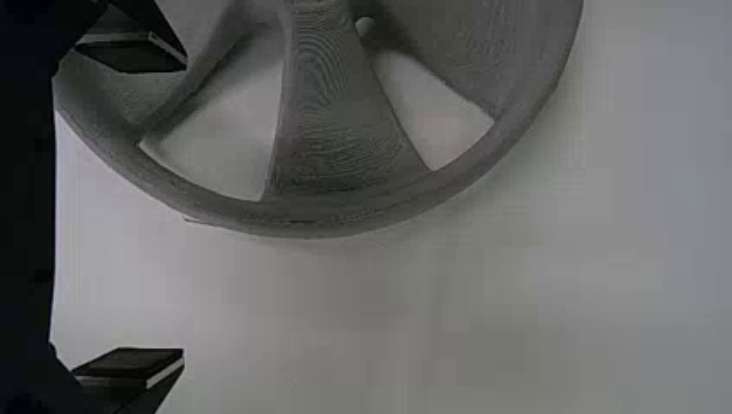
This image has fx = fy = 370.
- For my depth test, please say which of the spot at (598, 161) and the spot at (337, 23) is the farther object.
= spot at (598, 161)
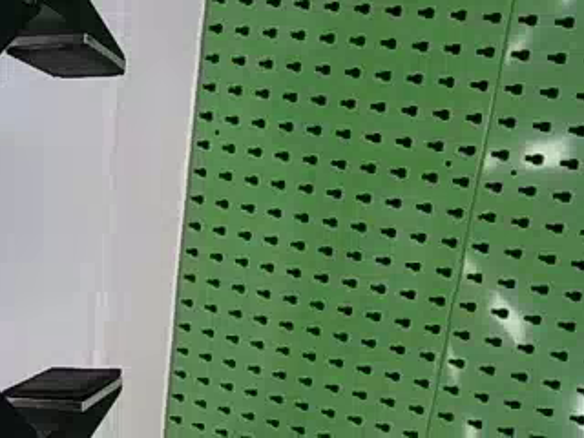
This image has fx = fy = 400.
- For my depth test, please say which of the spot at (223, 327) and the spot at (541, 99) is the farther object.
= spot at (223, 327)
